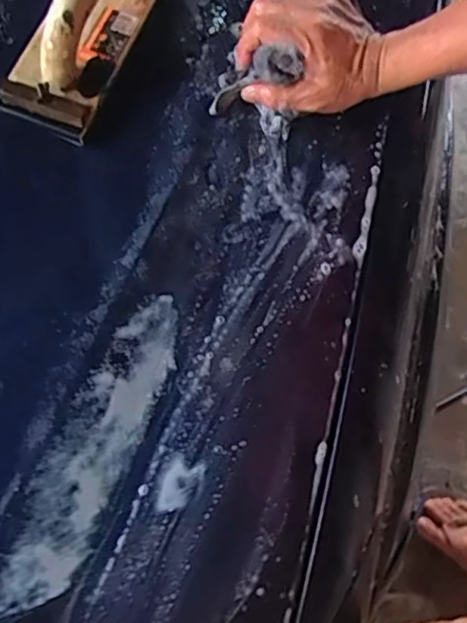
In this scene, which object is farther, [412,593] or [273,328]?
[412,593]

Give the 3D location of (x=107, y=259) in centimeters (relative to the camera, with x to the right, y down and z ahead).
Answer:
(-10.5, -4.4, 50.0)

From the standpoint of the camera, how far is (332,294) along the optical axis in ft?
1.72

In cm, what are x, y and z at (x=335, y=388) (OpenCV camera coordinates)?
(8.7, 6.5, 51.1)

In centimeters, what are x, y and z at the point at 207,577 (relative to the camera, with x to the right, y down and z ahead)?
(-2.0, 20.4, 46.8)

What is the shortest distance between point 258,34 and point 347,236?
0.631 ft

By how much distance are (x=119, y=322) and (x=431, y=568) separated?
2.974ft

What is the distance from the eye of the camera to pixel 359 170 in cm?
56.0

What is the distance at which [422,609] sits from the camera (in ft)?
3.55

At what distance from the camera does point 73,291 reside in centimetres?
48.8

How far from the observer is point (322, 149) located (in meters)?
0.56

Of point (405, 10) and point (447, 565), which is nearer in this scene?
point (405, 10)

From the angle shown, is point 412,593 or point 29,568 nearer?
point 29,568

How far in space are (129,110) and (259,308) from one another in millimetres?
211

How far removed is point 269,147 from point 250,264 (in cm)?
11.6

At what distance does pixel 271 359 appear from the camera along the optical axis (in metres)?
0.51

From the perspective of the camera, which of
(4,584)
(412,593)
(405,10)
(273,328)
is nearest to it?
(4,584)

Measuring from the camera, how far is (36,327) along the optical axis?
47.7 cm

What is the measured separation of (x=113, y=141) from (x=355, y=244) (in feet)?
0.77

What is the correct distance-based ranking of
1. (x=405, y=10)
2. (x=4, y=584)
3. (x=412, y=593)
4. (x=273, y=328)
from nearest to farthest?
(x=4, y=584) < (x=273, y=328) < (x=405, y=10) < (x=412, y=593)

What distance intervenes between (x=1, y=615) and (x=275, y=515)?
213mm

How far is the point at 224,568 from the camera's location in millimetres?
471

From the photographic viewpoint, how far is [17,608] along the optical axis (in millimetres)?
440
